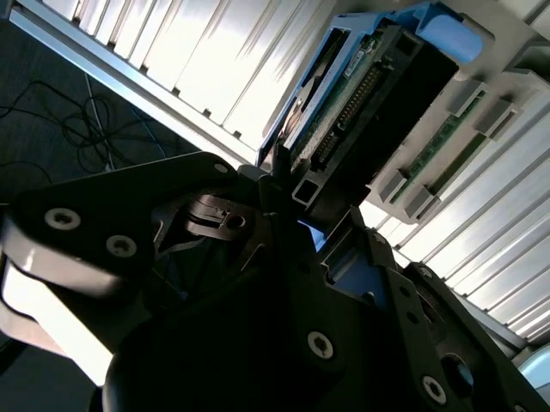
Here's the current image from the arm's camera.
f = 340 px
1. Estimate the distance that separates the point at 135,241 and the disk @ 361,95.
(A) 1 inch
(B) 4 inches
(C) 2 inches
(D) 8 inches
B
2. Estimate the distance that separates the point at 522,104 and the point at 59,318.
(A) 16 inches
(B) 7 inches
A
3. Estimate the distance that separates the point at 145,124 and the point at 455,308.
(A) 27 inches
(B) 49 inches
B
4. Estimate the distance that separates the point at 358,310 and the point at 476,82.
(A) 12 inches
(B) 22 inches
A
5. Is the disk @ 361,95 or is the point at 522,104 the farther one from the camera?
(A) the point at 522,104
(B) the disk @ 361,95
A
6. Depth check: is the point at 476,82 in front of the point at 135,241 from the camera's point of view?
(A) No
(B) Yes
A
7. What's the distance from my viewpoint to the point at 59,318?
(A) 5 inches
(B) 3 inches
B
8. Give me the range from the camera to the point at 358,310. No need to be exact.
4 inches
